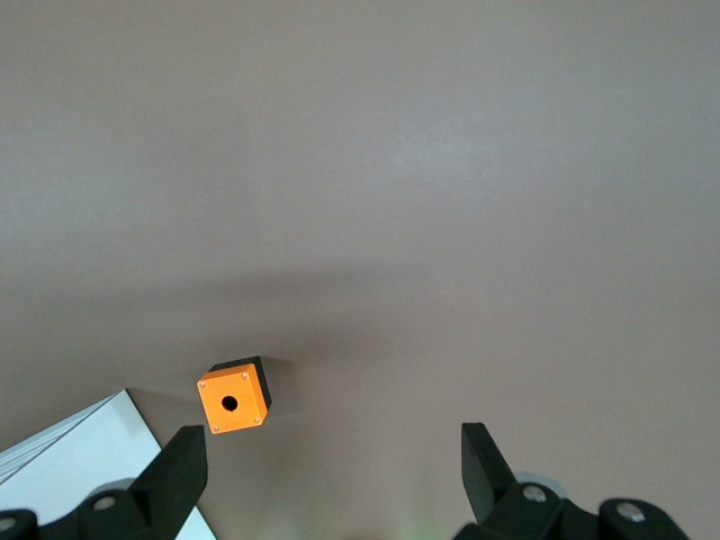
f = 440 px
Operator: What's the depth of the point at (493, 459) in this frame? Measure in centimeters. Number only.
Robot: 12.0
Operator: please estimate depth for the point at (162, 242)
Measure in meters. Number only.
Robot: 0.615
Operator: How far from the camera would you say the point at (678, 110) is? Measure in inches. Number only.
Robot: 22.3
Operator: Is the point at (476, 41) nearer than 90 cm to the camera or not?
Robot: Yes
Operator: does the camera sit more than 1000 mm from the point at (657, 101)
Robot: No
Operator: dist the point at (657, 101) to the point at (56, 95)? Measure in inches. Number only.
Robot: 31.6
